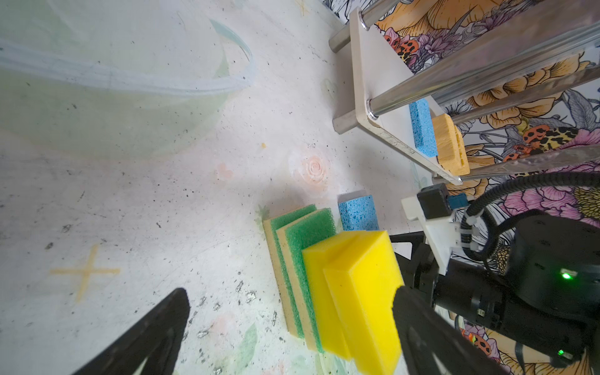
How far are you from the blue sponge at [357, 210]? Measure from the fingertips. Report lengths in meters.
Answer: 0.249 meters.
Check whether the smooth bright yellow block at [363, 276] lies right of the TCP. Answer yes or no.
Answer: Yes.
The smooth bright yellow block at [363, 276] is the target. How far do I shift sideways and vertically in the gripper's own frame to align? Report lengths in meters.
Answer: Right by 0.056 meters / down by 0.046 meters.
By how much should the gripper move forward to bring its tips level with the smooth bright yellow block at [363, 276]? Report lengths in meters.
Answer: 0.051 meters.
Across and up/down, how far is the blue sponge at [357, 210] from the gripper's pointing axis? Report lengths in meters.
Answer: Right by 0.102 meters / down by 0.095 meters.
